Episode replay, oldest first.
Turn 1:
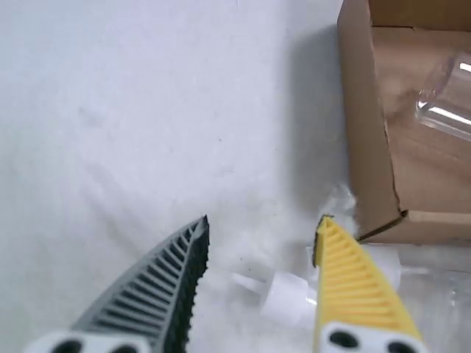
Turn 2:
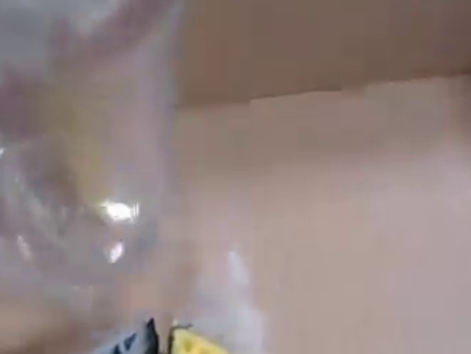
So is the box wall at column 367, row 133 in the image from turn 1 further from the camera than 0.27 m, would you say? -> no
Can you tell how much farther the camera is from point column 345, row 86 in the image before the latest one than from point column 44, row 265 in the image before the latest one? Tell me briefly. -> Around 0.032 m, I think.
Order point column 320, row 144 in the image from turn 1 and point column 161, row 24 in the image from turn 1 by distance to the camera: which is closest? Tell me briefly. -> Closer: point column 320, row 144 in the image from turn 1
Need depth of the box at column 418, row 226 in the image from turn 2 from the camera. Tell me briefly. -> 0.174 m from the camera.
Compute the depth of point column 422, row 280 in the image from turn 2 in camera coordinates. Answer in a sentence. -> Its depth is about 0.168 m.
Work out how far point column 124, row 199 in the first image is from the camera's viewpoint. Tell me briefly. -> Close to 0.216 m.
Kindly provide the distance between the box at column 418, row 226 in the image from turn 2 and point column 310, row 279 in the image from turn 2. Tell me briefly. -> Close to 0.033 m.
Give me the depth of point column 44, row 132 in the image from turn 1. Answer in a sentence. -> It's roughly 0.237 m from the lens.
